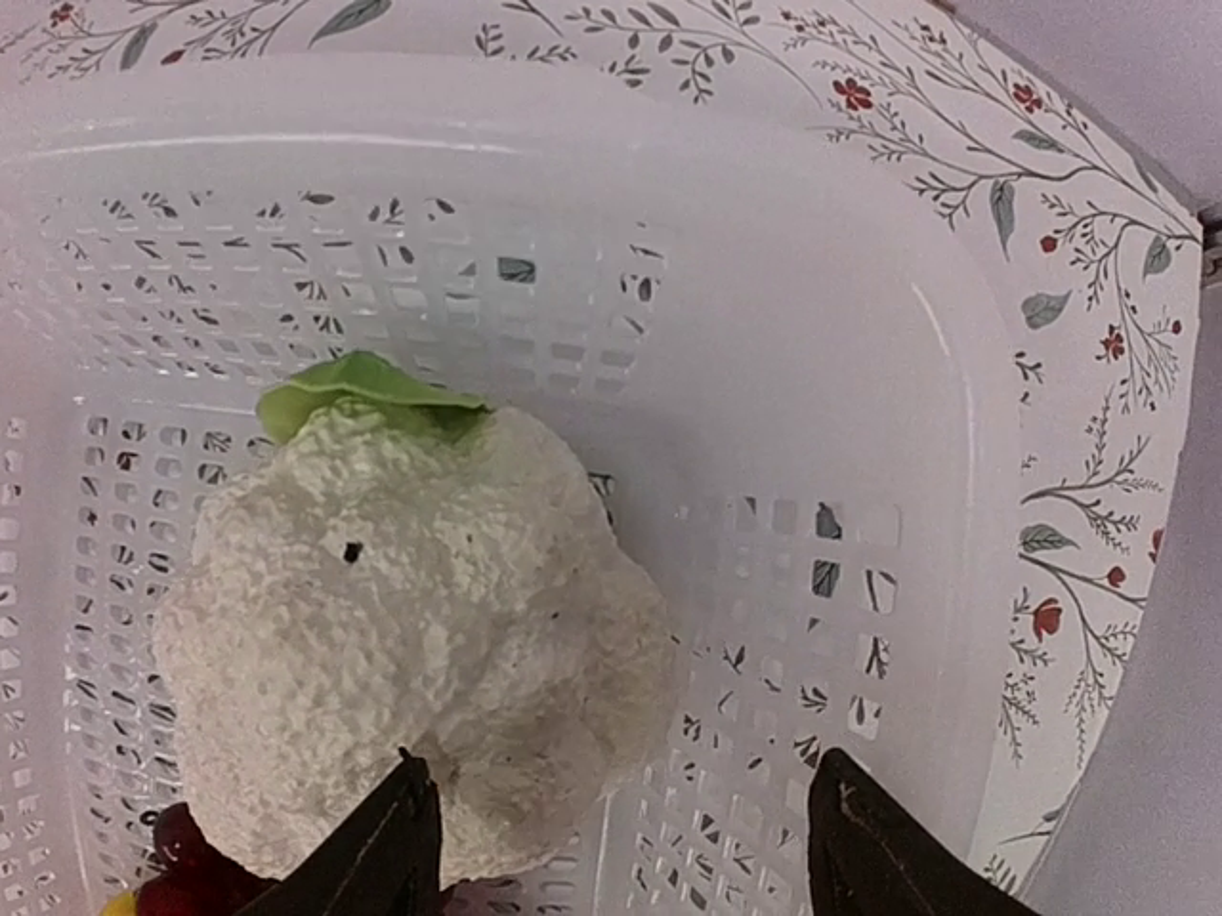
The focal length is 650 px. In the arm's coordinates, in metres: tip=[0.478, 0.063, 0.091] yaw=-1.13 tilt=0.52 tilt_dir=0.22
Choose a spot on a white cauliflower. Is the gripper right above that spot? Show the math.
White cauliflower: at (430, 596)
Spot straight below the gripper: (604, 727)
Offset right in the image: about -0.029 m
Offset up in the image: about 0.030 m
Image right, in the arm's axes = (cos(yaw), sin(yaw)) = (cos(-1.13), sin(-1.13)) = (0.427, -0.904)
Image up, in the arm's axes = (-sin(yaw), cos(yaw)) = (0.904, 0.427)
Move = offset right * image right + offset up * image up = -0.029 * (0.427, -0.904) + 0.030 * (0.904, 0.427) = (0.015, 0.039) m
Target = tip + move = (0.478, 0.063) + (0.015, 0.039) = (0.493, 0.102) m
Distance to move = sqrt(0.015^2 + 0.039^2) = 0.042 m
Lined up (within 0.02 m)? 0.042 >= 0.02, so no
